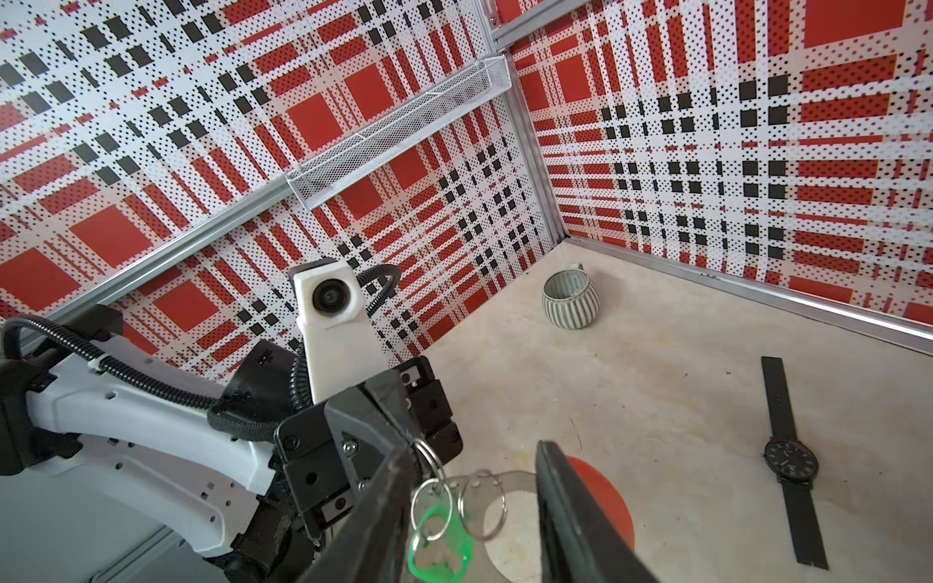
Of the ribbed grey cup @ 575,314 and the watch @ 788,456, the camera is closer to the watch.
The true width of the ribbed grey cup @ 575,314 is 95 millimeters.
